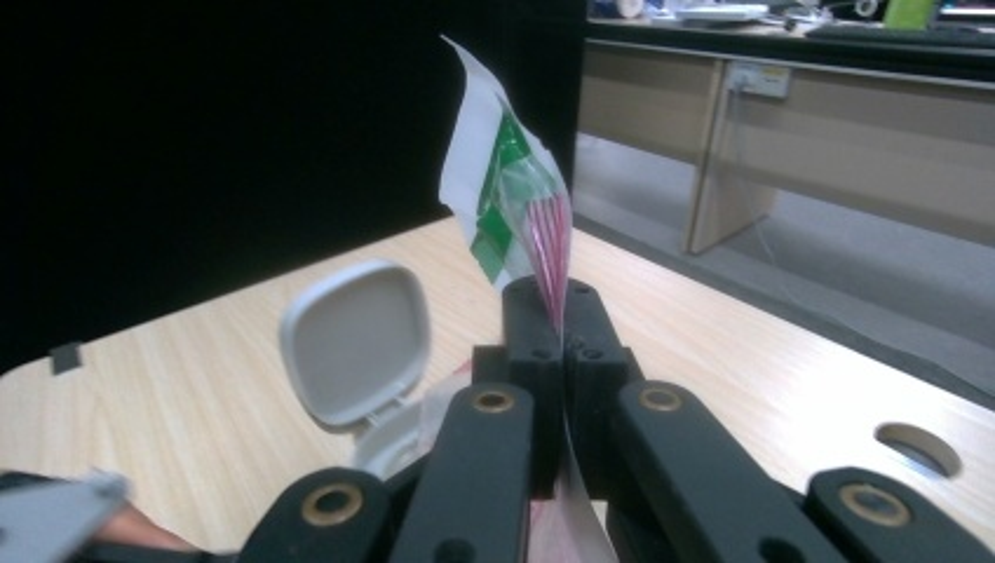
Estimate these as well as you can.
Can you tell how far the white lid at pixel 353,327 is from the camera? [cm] I'd say 24.2 centimeters.
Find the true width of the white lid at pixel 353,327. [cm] The white lid at pixel 353,327: about 7.5 centimeters.
